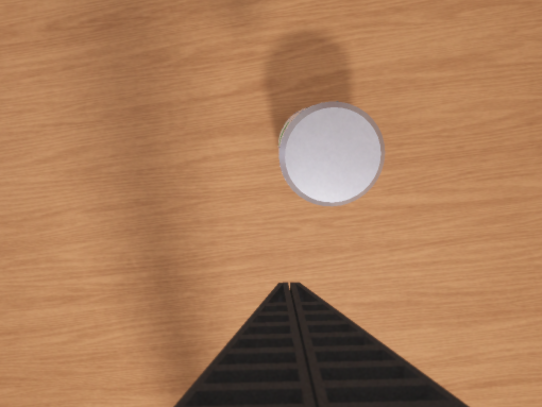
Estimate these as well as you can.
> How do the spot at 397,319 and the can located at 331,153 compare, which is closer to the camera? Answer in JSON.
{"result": "can located at 331,153"}
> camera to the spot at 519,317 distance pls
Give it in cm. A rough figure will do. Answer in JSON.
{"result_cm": 40}
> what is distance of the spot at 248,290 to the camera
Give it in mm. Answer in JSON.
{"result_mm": 399}
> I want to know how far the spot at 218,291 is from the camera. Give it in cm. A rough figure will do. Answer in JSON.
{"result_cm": 40}
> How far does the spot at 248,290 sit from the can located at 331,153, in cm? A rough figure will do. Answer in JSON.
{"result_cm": 20}
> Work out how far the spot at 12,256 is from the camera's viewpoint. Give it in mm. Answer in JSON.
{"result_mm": 394}
